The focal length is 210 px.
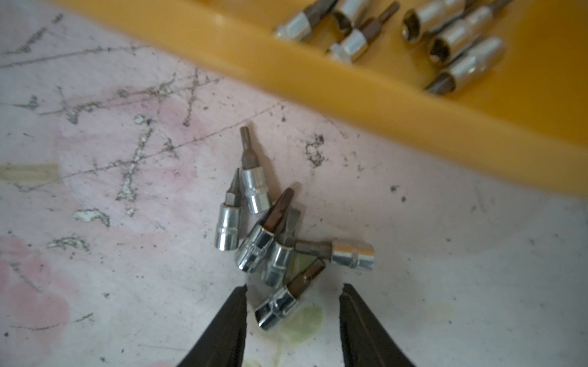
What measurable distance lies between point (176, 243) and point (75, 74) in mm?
83

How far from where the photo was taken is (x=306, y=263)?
98 mm

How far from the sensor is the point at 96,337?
0.108 m

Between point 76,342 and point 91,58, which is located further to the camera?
point 76,342

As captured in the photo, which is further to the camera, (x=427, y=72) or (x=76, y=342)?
(x=76, y=342)

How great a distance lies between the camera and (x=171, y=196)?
3.80 inches

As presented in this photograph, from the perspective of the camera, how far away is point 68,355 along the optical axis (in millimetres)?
111

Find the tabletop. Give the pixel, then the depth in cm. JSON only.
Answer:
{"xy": [111, 286], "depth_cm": 10.4}

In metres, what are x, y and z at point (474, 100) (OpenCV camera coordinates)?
(0.071, -0.028, 0.080)

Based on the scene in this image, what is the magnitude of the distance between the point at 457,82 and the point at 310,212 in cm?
7.3

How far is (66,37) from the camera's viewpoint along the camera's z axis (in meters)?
0.088

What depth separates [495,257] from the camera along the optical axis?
9.6 cm

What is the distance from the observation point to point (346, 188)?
0.307 feet

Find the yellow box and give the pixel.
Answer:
(397, 105)

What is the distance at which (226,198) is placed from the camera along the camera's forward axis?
88 millimetres

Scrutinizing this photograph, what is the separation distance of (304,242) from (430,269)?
6.2 cm

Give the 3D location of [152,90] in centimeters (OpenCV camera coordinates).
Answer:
(-6.1, -3.6, 9.0)

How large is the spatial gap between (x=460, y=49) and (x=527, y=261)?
3.78 inches
